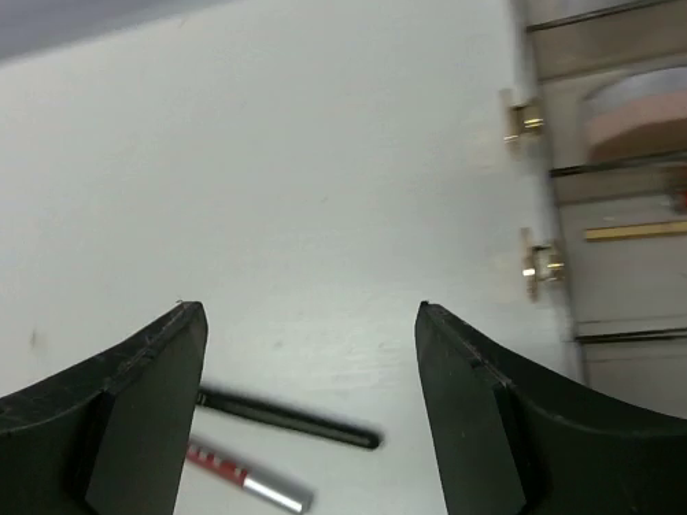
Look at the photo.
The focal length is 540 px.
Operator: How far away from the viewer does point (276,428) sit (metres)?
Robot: 0.340
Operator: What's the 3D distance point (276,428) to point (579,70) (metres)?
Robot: 0.285
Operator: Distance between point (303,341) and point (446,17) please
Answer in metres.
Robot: 0.234
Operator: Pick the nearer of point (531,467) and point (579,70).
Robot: point (531,467)
